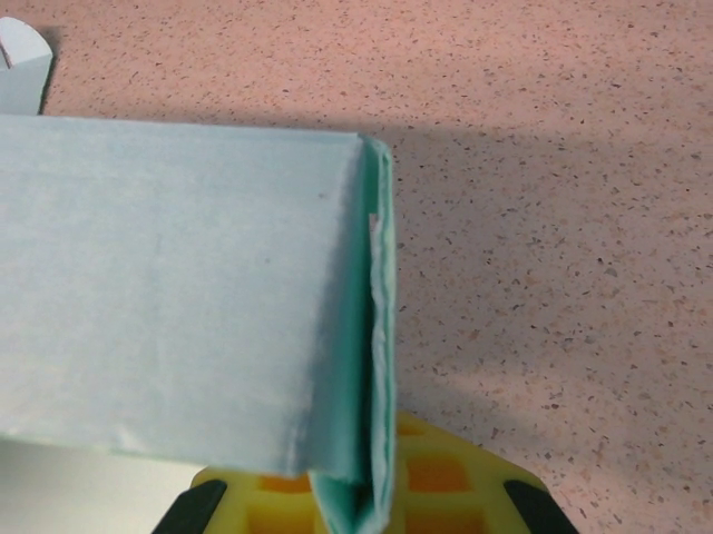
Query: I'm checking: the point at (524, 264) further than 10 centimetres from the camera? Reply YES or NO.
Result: YES
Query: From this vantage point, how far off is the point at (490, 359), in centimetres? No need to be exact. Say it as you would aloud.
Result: Nineteen centimetres
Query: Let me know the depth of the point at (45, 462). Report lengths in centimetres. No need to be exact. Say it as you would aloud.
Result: Twenty centimetres
